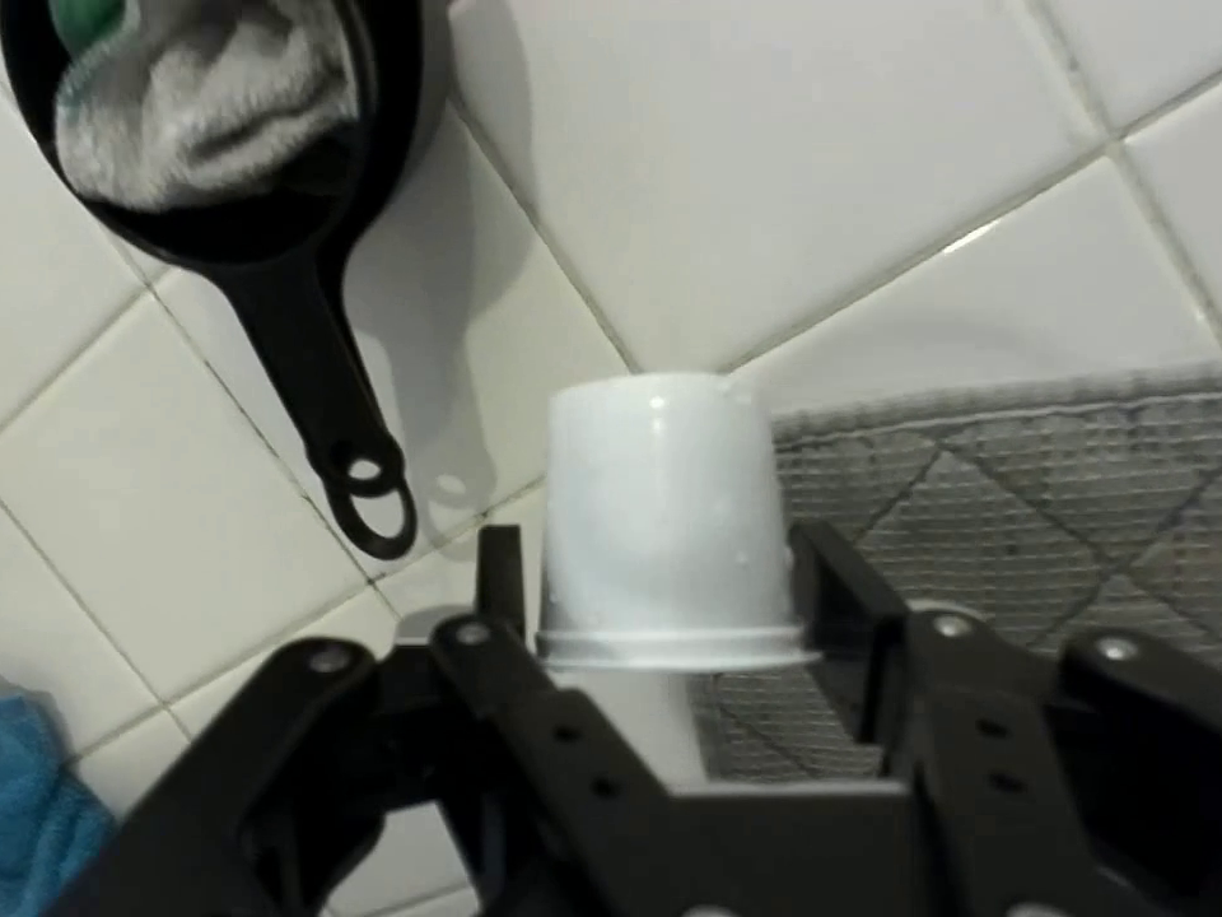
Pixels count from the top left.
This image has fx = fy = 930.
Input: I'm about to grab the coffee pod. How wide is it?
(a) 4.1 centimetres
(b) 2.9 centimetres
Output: (a) 4.1 centimetres
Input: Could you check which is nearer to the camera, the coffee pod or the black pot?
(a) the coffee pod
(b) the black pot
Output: (a) the coffee pod
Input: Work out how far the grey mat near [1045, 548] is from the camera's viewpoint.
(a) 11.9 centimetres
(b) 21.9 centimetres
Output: (b) 21.9 centimetres
